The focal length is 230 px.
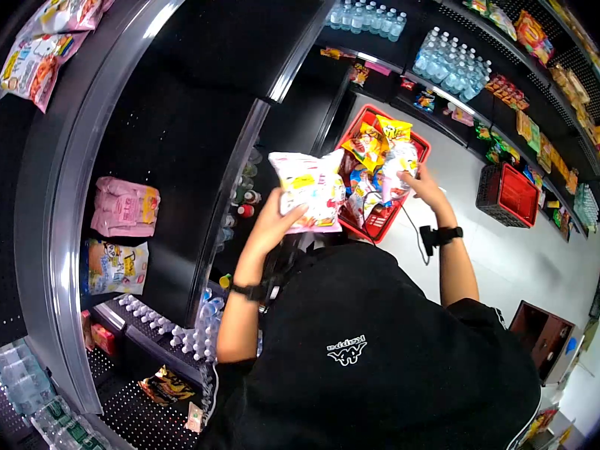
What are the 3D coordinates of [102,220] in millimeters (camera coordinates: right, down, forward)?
(-440, -15, 372)

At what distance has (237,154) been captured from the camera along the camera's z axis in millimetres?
555

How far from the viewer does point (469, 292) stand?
34.3cm

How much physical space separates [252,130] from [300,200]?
10.46 inches

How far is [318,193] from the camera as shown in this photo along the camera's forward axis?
0.43m

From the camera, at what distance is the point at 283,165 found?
0.41m

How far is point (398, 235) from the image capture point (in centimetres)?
138.2

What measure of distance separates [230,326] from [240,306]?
44 millimetres

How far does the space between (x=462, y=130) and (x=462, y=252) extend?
1.51 meters

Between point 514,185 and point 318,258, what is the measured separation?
161.6 centimetres

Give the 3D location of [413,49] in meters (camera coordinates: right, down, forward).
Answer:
(0.760, -1.196, 1.065)

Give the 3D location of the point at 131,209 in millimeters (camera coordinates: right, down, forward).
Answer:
(-411, -41, 451)

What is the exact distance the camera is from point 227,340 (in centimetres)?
37.5

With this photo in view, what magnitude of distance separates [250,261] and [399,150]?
42.1 cm

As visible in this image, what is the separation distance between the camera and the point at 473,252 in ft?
4.45

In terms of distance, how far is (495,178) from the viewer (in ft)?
3.89

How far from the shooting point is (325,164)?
41.3 cm
